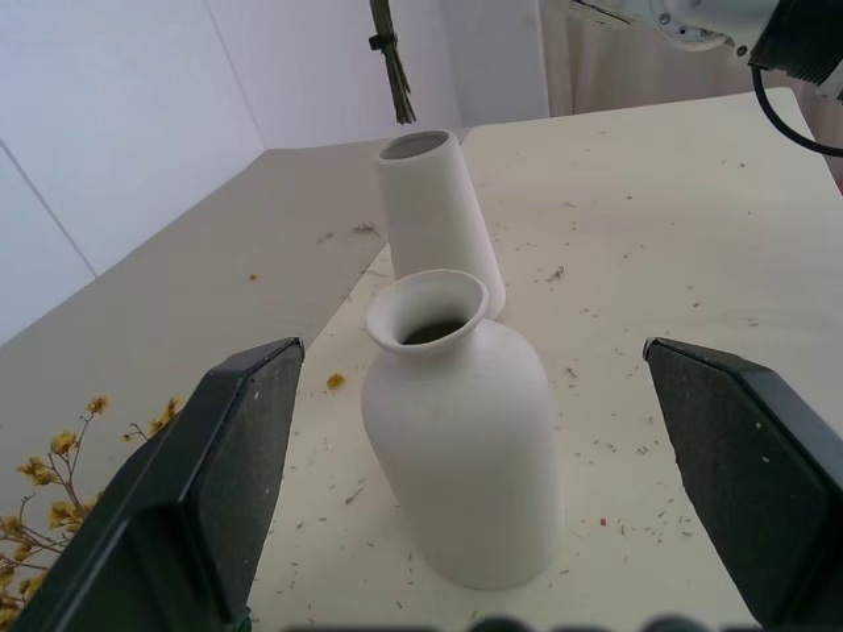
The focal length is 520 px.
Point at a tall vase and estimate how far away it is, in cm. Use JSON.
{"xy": [457, 402], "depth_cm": 18.2}
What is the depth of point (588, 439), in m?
0.290
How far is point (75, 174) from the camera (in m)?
0.629
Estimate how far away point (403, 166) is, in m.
0.318
